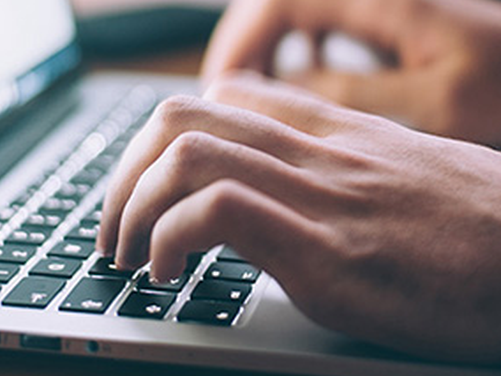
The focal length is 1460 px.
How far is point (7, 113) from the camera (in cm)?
65.2
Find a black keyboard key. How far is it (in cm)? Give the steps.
Position in the image: (92, 295)
Endpoints: (60, 308), (124, 285)
Span in pixels = sqrt((124 - 60)^2 + (308 - 285)^2) = 68 px
Actual span ≈ 2.3 cm
Distance = focal length * actual span / span in pixels = 1460 * 2.3 / 68 = 49.4 cm
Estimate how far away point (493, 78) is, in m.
0.671
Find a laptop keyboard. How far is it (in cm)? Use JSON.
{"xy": [67, 255], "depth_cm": 51.8}
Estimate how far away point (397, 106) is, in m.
0.672
